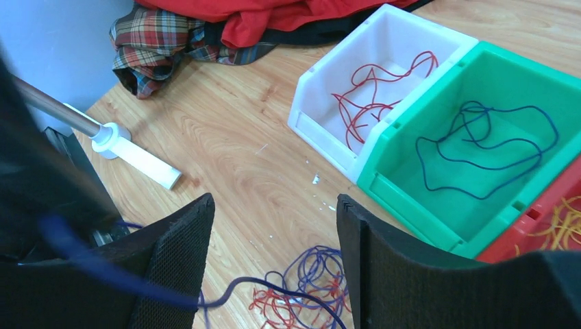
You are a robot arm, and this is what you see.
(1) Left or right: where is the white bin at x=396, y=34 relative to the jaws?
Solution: Right, that's it.
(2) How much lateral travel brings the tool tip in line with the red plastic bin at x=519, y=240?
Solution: Should be 17.1 cm right.
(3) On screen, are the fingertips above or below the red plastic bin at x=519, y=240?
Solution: In the photo, the fingertips are above the red plastic bin at x=519, y=240.
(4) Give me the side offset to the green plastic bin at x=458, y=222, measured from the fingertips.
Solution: For the green plastic bin at x=458, y=222: 17.4 cm right.
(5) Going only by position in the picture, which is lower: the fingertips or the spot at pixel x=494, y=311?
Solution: The spot at pixel x=494, y=311 is lower in the picture.
